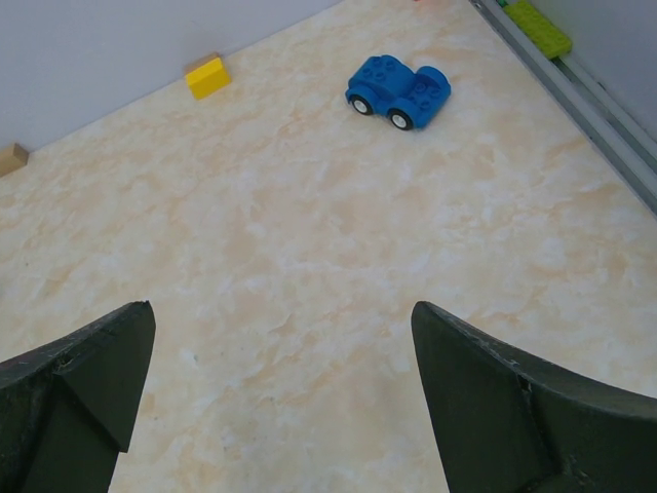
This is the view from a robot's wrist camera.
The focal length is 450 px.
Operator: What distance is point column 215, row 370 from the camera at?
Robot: ~37.5 cm.
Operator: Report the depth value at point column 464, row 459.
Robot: ~10.7 cm.
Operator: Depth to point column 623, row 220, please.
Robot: ~34.7 cm.
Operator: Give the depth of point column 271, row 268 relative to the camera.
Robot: ~40.8 cm.
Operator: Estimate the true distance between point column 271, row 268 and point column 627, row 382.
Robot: ~27.6 cm.
